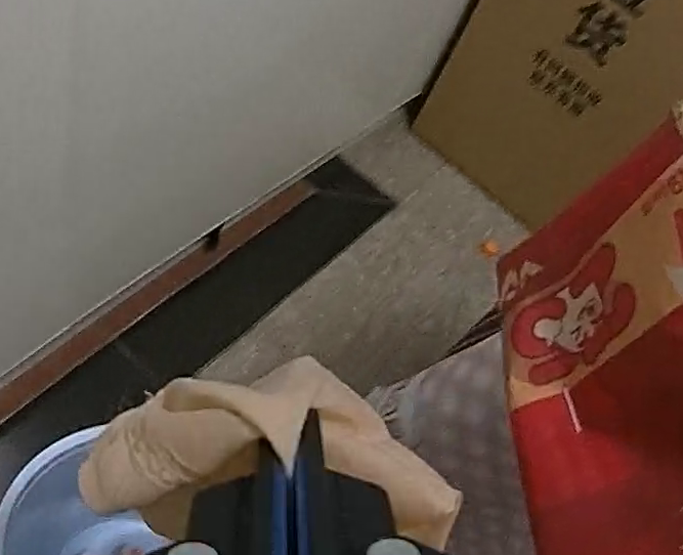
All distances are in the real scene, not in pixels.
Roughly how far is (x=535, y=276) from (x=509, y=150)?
1158 mm

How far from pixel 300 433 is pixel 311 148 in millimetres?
954

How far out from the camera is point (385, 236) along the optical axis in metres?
1.153

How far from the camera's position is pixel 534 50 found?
1104 mm

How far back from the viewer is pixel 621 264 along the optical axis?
13.3 centimetres

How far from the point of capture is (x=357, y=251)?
43.60 inches

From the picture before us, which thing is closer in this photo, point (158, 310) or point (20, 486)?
point (20, 486)

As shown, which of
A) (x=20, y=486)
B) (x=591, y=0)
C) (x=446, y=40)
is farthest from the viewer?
(x=446, y=40)

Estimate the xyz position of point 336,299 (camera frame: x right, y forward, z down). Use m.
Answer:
(-0.008, 1.030, 0.036)

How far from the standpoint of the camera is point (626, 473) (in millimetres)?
123

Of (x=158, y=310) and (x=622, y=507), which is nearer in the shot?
(x=622, y=507)

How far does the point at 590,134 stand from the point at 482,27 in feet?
0.962

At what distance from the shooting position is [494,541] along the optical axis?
396 millimetres

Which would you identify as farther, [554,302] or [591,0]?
[591,0]

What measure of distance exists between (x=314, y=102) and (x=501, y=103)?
0.472 m

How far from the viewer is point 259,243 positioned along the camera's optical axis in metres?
1.051

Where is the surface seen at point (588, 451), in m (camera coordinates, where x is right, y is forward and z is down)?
(0.056, 0.131, 0.039)

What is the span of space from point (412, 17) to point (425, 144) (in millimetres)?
420

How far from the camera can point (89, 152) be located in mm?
550

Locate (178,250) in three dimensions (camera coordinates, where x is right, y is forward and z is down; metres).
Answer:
(-0.235, 0.888, -0.039)

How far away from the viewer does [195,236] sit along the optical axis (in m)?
0.897

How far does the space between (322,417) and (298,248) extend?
0.950m

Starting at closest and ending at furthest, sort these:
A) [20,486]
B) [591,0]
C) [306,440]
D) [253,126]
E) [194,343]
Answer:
[306,440], [20,486], [253,126], [194,343], [591,0]
